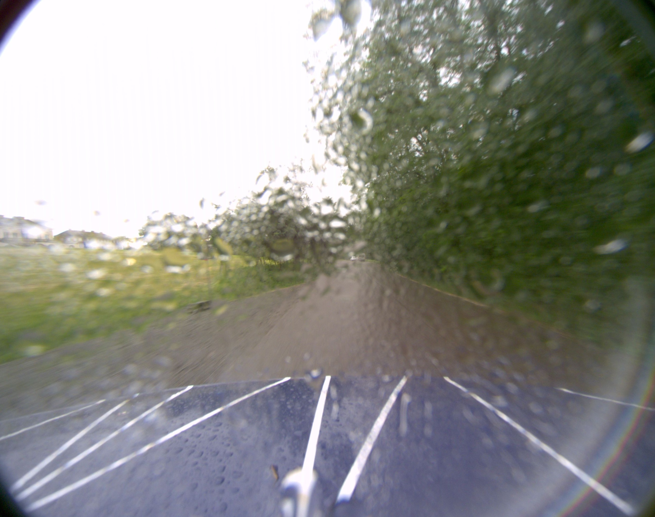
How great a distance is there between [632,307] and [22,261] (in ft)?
117

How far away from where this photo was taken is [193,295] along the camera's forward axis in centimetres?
1042

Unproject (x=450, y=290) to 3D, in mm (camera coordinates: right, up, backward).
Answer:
(5012, -1199, -9486)

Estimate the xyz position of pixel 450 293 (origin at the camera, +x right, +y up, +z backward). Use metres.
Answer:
(4.83, -1.30, -9.14)

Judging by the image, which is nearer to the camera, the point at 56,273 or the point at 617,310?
the point at 617,310

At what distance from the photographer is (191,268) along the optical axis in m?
22.5

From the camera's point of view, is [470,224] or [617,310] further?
[470,224]

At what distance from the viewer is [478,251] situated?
7100 millimetres

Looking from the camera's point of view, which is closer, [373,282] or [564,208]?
[564,208]

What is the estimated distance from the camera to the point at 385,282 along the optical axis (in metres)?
14.5

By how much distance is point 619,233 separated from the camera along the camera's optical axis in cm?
308

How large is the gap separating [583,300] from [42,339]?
1094 cm

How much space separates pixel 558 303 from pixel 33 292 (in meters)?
17.8

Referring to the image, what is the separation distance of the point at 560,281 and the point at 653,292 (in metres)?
1.56

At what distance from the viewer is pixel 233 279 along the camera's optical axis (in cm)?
1339

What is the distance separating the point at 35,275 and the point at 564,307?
24.5m

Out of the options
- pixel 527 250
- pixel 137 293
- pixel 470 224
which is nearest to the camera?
pixel 527 250

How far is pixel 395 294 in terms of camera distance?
10.3m

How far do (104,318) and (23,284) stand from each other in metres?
9.60

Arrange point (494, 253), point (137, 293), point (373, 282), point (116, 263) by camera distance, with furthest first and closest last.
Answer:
point (116, 263), point (373, 282), point (137, 293), point (494, 253)

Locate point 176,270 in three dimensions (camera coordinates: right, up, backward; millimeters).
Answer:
(-13134, -864, -19850)

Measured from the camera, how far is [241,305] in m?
8.73

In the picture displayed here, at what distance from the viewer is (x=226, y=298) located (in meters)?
10.7
